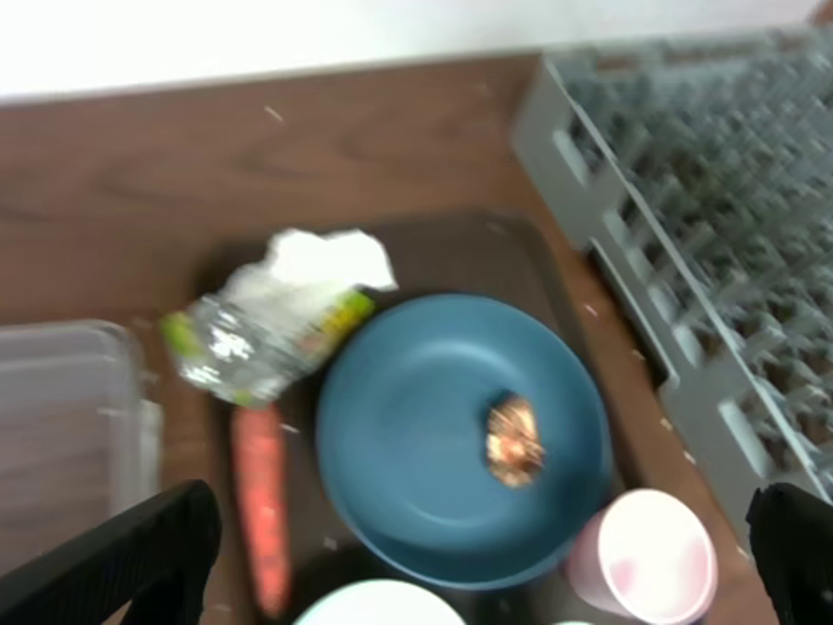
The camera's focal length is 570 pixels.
Q: Sideways adjustment for the carrot?
A: 5.7in to the left, more or less.
Q: how far forward must the claw go to be level with the carrot
A: Around 7.5in forward.
